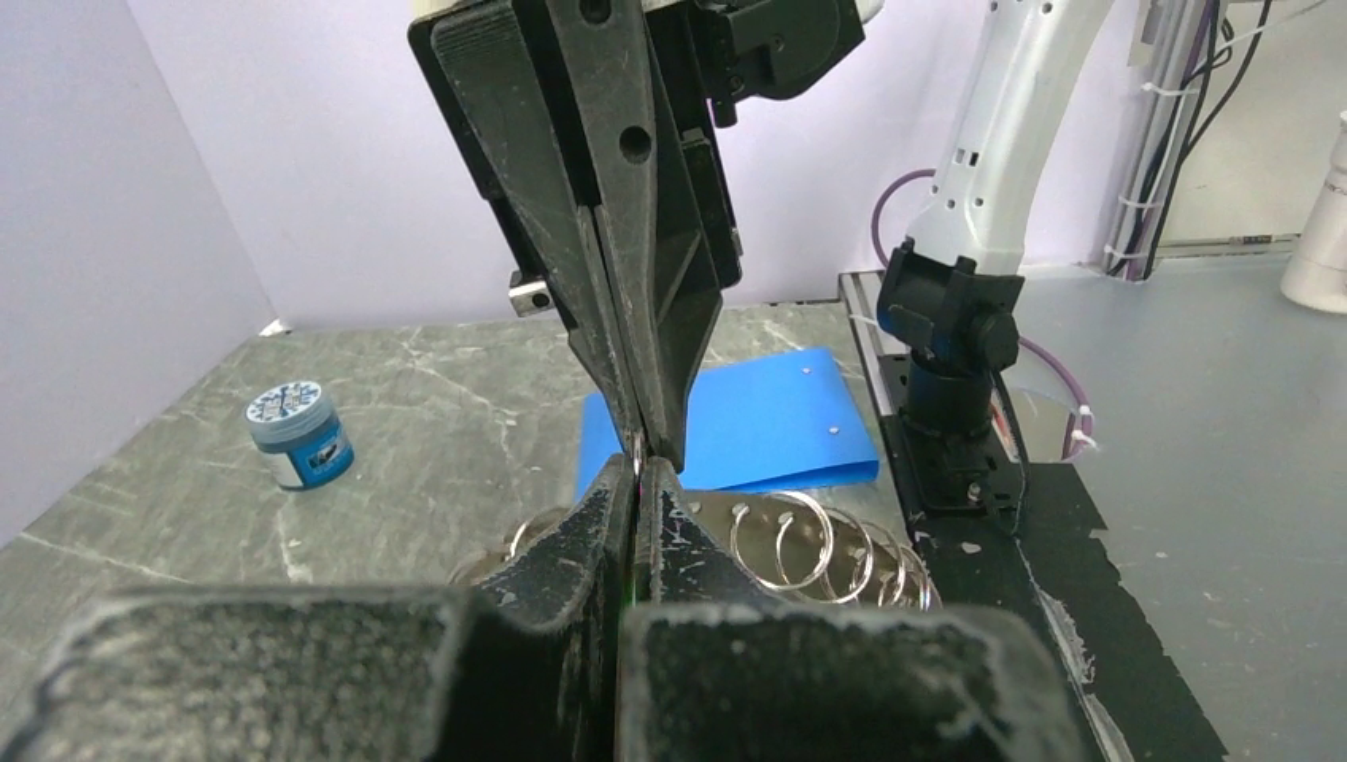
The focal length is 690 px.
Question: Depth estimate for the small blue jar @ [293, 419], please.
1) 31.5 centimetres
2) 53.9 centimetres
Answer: 2

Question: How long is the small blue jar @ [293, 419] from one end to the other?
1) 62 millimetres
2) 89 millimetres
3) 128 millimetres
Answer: 2

